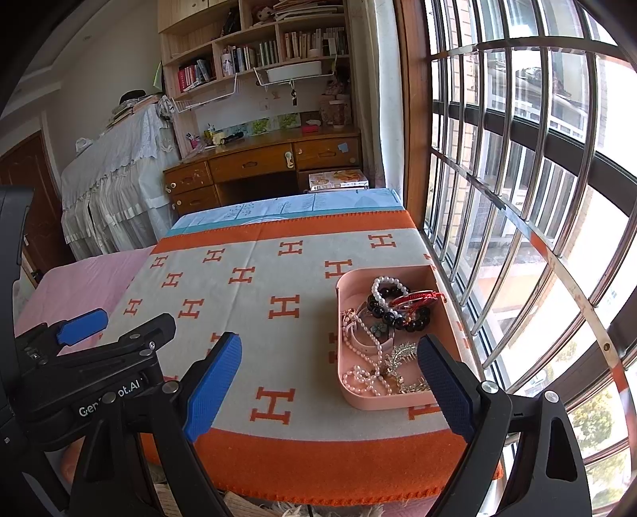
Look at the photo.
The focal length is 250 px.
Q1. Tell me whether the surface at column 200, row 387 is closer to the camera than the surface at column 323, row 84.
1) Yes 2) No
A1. 1

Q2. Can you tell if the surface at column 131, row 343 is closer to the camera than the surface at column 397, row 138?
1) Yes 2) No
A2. 1

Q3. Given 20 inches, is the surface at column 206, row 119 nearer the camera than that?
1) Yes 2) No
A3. 2

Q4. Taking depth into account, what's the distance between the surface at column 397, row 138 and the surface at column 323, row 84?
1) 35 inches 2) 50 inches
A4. 1

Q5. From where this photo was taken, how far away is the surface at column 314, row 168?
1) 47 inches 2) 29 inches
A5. 1

